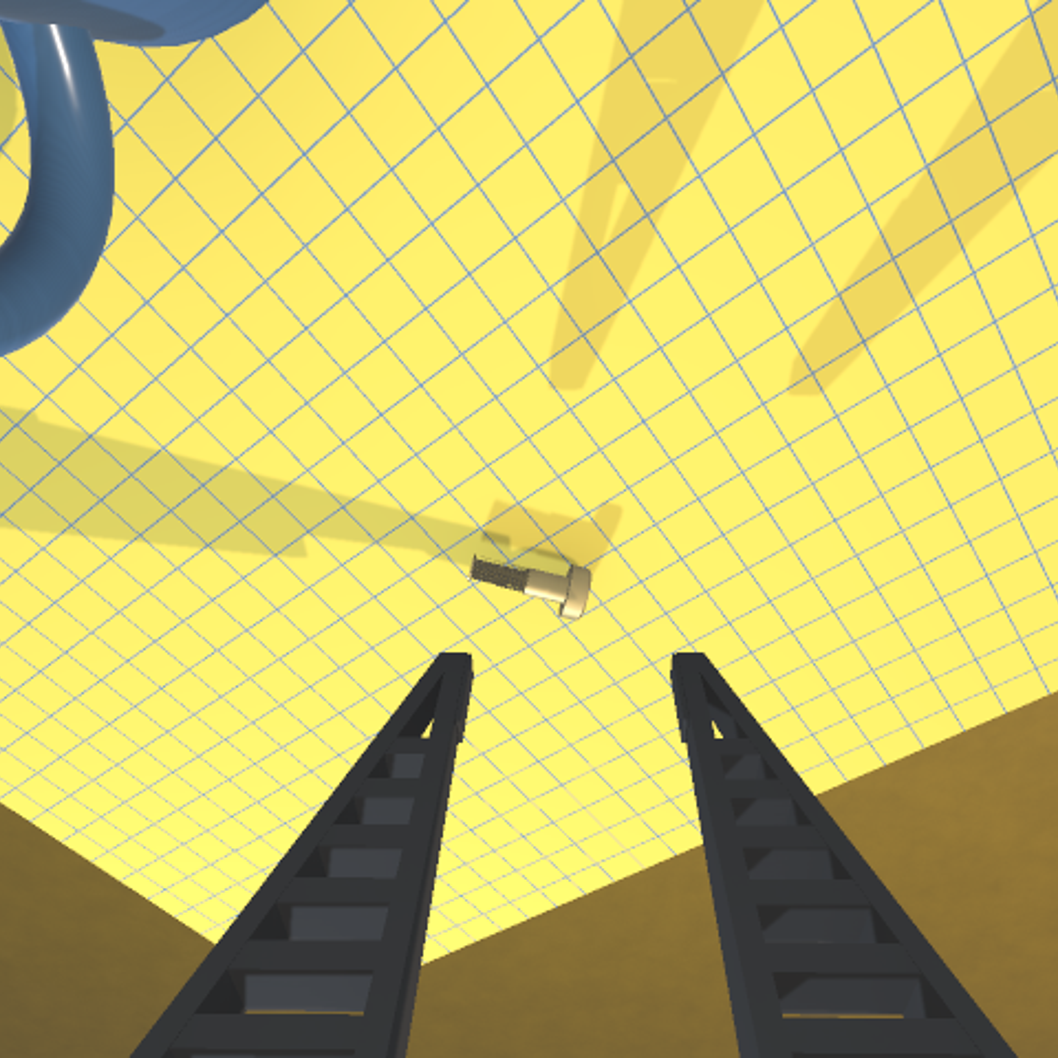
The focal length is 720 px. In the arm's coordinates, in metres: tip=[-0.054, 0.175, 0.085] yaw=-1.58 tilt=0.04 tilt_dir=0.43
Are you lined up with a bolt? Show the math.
Bolt: pixel (538, 585)
Where the gripper would land: (573, 608)
Offset right in the image ≈ -0.007 m
Offset up in the image ≈ 0.003 m
Image right, in the arm's axes = (cos(yaw), sin(yaw)) = (cos(-1.58), sin(-1.58)) = (-0.009, -1.000)
Image up, in the arm's axes = (-sin(yaw), cos(yaw)) = (1.000, -0.009)
Move = offset right × image right + offset up × image up = -0.007 × (-0.009, -1.000) + 0.003 × (1.000, -0.009) = (0.003, 0.007) m
Target = tip + move = (-0.054, 0.175) + (0.003, 0.007) = (-0.051, 0.182) m
Distance to move = √(0.003² + 0.007²) = 0.008 m
Lined up (within 0.02 m)? 0.008 < 0.02, so yes
